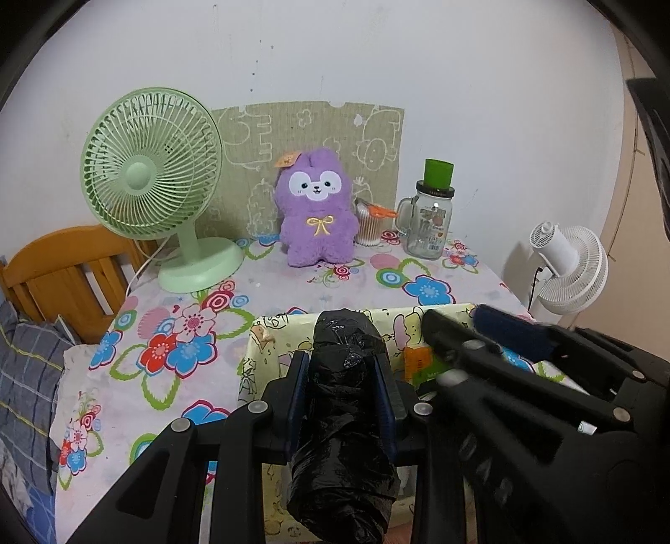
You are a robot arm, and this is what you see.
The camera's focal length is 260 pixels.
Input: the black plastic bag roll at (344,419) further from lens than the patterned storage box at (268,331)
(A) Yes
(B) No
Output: B
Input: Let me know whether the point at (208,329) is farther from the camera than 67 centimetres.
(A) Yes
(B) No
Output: B
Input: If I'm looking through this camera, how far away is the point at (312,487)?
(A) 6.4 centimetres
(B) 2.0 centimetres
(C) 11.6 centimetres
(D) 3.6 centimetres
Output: A
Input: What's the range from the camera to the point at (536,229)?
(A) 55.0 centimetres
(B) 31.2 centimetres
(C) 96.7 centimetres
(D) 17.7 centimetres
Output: A
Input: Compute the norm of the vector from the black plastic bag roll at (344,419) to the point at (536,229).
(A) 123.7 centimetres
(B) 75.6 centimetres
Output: B
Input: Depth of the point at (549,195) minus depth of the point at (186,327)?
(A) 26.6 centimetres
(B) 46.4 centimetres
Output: A
